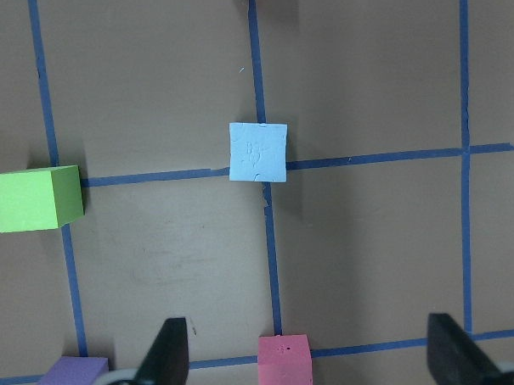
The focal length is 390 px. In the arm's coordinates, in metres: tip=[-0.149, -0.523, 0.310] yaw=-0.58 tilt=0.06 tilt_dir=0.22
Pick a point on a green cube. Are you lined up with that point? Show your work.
Green cube: pixel (38, 198)
Where the gripper would land: (275, 212)
Offset right in the image ≈ -0.245 m
Offset up in the image ≈ 0.029 m
Image right, in the arm's axes = (cos(yaw), sin(yaw)) = (cos(-0.58), sin(-0.58)) = (0.836, -0.548)
Image up, in the arm's axes = (-sin(yaw), cos(yaw)) = (0.548, 0.836)
Move = offset right × image right + offset up × image up = -0.245 × (0.836, -0.548) + 0.029 × (0.548, 0.836) = (-0.189, 0.159) m
Goal = tip + move = (-0.149, -0.523) + (-0.189, 0.159) = (-0.338, -0.364) m
Distance to move = √((-0.189)² + 0.159²) = 0.247 m
Lined up (within 0.02 m)? 0.247 ≥ 0.02, so no
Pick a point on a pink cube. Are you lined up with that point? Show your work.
Pink cube: pixel (285, 360)
Where the gripper would land: (275, 212)
Offset right in the image ≈ 0.005 m
Offset up in the image ≈ -0.161 m
Image right, in the arm's axes = (cos(yaw), sin(yaw)) = (cos(-0.58), sin(-0.58)) = (0.836, -0.548)
Image up, in the arm's axes = (-sin(yaw), cos(yaw)) = (0.548, 0.836)
Move = offset right × image right + offset up × image up = 0.005 × (0.836, -0.548) + (-0.161) × (0.548, 0.836) = (-0.084, -0.137) m
Goal = tip + move = (-0.149, -0.523) + (-0.084, -0.137) = (-0.233, -0.660) m
Distance to move = √((-0.084)² + (-0.137)²) = 0.161 m
Lined up (within 0.02 m)? 0.161 ≥ 0.02, so no
